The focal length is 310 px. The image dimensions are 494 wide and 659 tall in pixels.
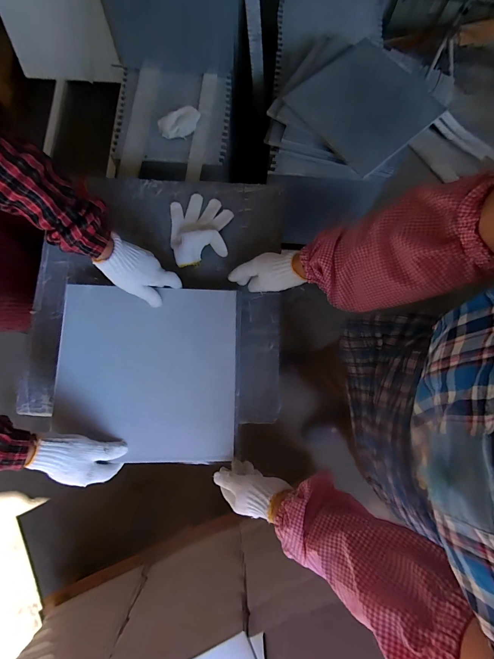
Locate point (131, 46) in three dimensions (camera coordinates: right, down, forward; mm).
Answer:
(-338, -825, 891)

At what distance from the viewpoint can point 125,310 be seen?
54.5cm

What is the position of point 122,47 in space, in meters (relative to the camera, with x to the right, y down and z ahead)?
(-0.364, -0.826, 0.894)

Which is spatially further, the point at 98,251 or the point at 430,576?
the point at 98,251

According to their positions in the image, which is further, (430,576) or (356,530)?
(356,530)

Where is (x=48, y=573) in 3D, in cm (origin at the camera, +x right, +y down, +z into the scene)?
(-74.5, 91.7, 114.8)

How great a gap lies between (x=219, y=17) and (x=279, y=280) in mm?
834

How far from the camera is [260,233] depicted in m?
0.65

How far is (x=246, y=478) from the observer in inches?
19.17

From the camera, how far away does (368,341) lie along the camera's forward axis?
60.4 centimetres

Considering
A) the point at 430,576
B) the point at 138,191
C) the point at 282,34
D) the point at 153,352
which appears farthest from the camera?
the point at 282,34

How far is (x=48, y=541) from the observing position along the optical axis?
1192mm

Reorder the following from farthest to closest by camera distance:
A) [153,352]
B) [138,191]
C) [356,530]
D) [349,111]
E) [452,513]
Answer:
[349,111]
[138,191]
[153,352]
[356,530]
[452,513]

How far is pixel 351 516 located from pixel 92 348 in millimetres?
468

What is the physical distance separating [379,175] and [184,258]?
617 mm

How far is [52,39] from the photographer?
1.31 metres

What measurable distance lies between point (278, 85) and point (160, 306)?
0.84 metres

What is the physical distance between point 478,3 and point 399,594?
2.32 metres

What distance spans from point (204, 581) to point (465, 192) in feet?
3.26

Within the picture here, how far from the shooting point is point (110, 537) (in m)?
1.30

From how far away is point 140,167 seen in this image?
2.861ft

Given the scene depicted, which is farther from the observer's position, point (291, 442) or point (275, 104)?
point (291, 442)

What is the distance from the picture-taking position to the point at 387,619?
277mm
